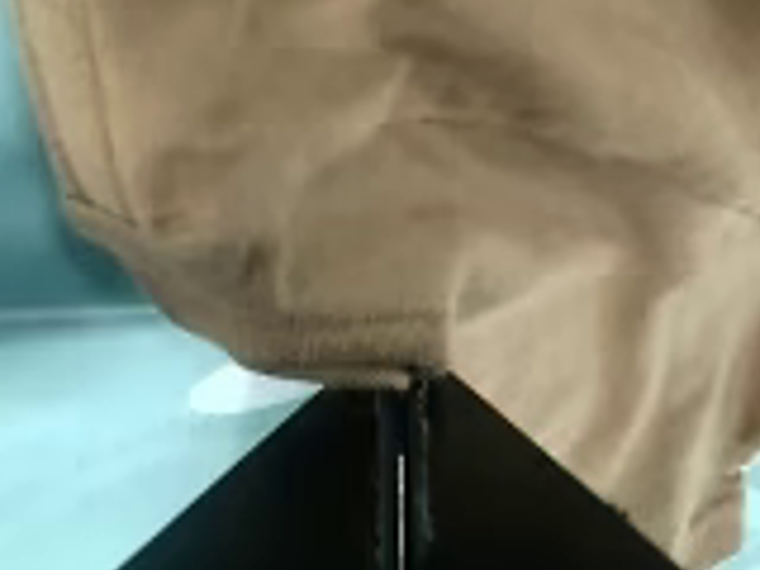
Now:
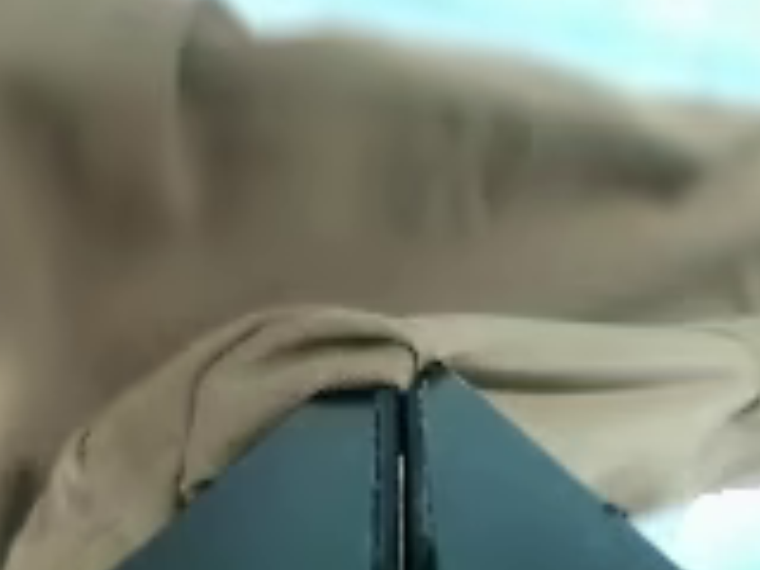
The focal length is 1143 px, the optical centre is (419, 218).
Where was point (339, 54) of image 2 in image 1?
out of view
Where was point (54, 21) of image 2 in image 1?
out of view
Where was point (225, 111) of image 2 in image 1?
out of view
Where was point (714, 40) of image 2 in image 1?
out of view
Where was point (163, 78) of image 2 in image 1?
out of view
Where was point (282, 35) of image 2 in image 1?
out of view
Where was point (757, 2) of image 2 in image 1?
out of view
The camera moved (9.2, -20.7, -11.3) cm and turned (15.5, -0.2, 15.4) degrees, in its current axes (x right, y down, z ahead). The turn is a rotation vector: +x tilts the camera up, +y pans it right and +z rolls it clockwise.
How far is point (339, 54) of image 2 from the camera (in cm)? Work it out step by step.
Same point in image 1: out of view, so can't triangulate
Depth ≈ 27.2 cm
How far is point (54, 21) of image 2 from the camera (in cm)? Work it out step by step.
Same point in image 1: out of view, so can't triangulate
Depth ≈ 22.2 cm
